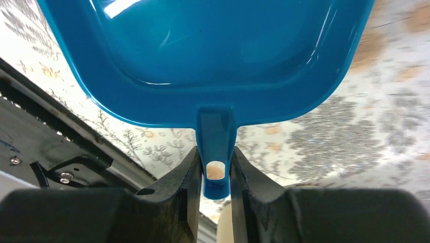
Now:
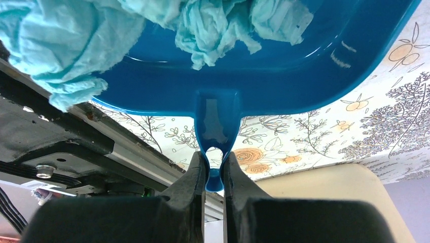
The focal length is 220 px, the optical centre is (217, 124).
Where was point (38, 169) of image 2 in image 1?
[62, 176]
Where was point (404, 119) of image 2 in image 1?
[323, 141]
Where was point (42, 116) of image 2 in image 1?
[67, 137]
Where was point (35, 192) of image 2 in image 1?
hidden
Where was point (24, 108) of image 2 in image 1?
[57, 132]
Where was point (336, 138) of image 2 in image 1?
[277, 159]
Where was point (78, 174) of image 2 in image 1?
[88, 183]
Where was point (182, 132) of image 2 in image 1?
[155, 151]
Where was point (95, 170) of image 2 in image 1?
[99, 180]
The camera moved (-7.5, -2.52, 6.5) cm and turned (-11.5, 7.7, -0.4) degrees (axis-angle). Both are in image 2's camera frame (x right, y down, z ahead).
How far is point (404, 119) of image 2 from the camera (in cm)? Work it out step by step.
Match in image 1: (323, 141)
Lens distortion: small
Without the rotation = (323, 141) rotated by (11.5, -7.7, 0.4) degrees = (289, 97)
Shift in x = 289 - 404 = -115 px
Pixels from centre = 289 - 217 = 72 px
Depth = (focal length * move right - pixels from centre * move ahead) / shift = (220 * (-7.5) - 72 * 6.5) / (-115) = (-1650 - 468) / (-115) = -2118 / (-115) = 18.4 cm
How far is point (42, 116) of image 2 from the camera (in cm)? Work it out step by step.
Match in image 1: (67, 137)
Lens distortion: small
Without the rotation = (67, 137) rotated by (11.5, -7.7, 0.4) degrees = (17, 90)
Shift in y = 90 - 116 = -26 px
Pixels from centre = 90 - 124 = -34 px
Depth = (focal length * move down - pixels from centre * move ahead) / shift = (220 * (-2.52) - (-34) * 6.5) / (-26) = (-554.4 - (-221)) / (-26) = -333.4 / (-26) = 12.8 cm
